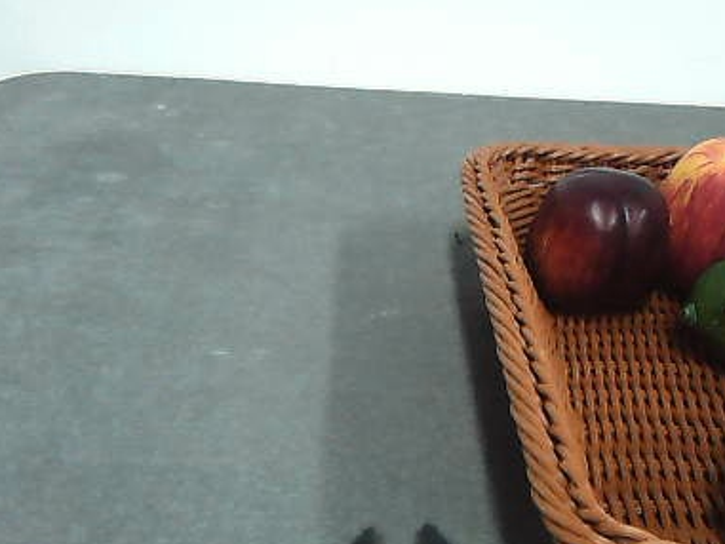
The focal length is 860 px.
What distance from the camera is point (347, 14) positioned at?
27.52 inches

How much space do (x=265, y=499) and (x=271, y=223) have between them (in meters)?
0.226

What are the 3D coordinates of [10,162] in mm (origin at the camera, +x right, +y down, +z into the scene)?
(-217, -67, 556)

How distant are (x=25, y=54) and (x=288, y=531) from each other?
554 mm

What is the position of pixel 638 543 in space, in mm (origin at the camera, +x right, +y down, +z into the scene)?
(65, 64, 197)

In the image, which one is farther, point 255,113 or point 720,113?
point 720,113

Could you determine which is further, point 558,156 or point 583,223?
point 558,156

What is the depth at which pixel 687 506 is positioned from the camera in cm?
28.3

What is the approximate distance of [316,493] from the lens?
297 millimetres

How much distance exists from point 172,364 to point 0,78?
45.2cm

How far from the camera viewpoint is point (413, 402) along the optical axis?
347 millimetres

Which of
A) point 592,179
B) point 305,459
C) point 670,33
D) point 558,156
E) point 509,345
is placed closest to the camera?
point 509,345

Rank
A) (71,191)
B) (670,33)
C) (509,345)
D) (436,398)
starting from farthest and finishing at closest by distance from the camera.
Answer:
(670,33)
(71,191)
(436,398)
(509,345)

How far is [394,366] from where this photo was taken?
1.212 feet

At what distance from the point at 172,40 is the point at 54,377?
41.8 centimetres

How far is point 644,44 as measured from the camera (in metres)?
0.713

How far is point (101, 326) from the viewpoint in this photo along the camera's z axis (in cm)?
39.0

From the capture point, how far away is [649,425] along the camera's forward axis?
323 millimetres

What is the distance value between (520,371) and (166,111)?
1.509ft

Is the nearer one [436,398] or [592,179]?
[436,398]

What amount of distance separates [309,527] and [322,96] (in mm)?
481

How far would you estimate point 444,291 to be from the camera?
1.412ft

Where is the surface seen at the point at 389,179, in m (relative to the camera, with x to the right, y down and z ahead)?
(0.017, -0.059, 0.560)
